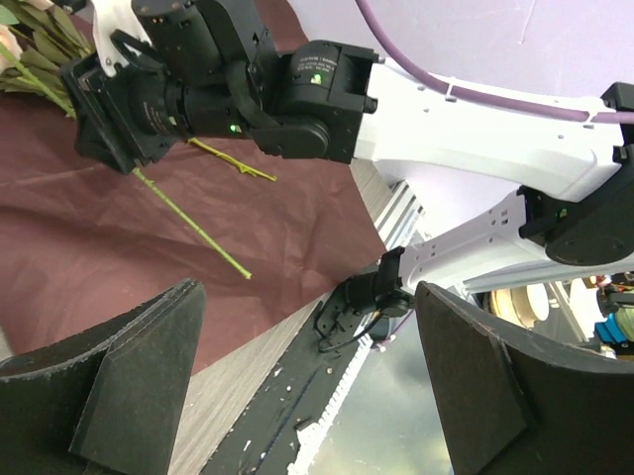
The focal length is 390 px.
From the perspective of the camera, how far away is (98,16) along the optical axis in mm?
269

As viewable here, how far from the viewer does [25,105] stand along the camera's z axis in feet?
1.292

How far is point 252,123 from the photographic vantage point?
0.908 ft

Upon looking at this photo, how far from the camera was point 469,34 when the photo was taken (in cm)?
60.7

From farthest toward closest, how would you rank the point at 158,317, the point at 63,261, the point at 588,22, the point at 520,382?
the point at 588,22 → the point at 63,261 → the point at 158,317 → the point at 520,382

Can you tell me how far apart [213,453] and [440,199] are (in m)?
0.637

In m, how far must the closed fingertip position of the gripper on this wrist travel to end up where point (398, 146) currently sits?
0.173

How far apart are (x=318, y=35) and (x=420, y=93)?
0.538m

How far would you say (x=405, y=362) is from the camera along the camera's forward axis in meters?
0.701

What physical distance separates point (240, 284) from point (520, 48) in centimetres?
54.4

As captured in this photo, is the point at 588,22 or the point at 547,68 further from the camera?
the point at 547,68

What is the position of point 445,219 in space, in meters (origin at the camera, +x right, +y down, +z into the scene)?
(0.281, -0.045, 0.859)

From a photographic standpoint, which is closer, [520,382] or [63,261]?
[520,382]

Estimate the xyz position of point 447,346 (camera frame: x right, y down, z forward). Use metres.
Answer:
(0.038, 0.031, 0.113)

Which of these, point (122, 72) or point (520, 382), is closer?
point (520, 382)

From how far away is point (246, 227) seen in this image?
0.543 m

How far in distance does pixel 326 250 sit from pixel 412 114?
389 millimetres

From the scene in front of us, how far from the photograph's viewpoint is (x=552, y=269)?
2.507 feet

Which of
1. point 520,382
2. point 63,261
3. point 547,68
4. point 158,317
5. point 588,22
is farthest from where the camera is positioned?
point 547,68

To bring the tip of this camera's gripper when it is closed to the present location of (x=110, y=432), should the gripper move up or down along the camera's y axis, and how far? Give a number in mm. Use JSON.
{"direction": "down", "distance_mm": 22}

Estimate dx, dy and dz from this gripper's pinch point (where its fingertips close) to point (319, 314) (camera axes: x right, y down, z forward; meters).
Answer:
(0.005, 0.095, 0.442)

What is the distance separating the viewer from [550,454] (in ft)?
0.225

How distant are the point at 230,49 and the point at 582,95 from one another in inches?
22.64

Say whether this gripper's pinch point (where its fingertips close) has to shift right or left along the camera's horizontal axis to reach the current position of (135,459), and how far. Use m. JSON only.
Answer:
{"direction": "left", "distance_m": 0.040}

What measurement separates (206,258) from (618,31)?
62.5 cm

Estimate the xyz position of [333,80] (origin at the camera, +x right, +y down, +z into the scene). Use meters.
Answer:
(0.010, -0.109, 0.265)

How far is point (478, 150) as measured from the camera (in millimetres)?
277
